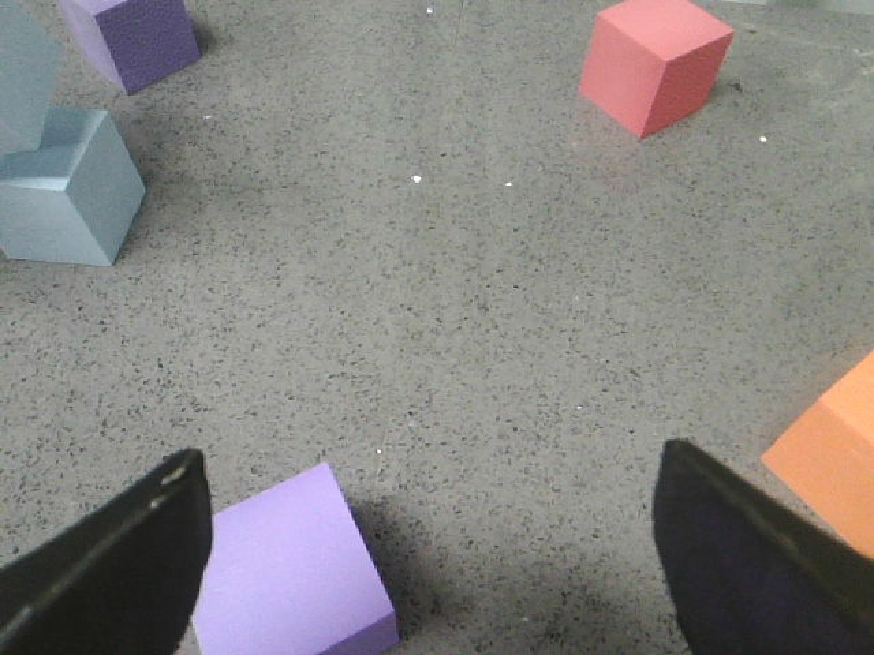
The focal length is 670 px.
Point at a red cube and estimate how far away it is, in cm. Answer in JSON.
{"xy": [657, 51], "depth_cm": 40.9}
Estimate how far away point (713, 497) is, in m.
0.096
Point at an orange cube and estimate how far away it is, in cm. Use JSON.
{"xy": [824, 456], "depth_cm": 28.7}
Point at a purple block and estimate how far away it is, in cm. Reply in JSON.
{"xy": [292, 586], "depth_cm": 22.9}
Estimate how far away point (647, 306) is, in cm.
37.3
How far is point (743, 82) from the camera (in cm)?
48.9
